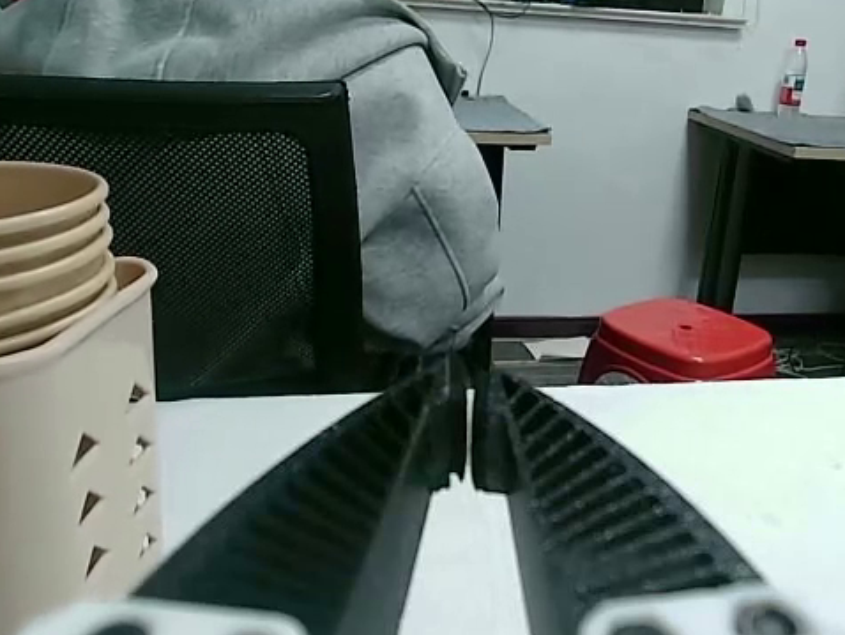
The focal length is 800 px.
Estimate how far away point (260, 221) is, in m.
0.502
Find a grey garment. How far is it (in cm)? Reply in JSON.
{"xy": [250, 66], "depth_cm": 57.7}
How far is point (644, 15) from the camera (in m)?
1.492
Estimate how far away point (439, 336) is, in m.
0.629
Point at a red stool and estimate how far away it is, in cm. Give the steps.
Pixel: (683, 338)
Opposite edges: (590, 342), (772, 338)
Size in the image = √((772 - 590)² + (342 - 338)²) = 182 px
Real size ≈ 23.9 cm
Depth = focal length × real size / size in the image = 800 × 23.9 / 182 = 105.1 cm
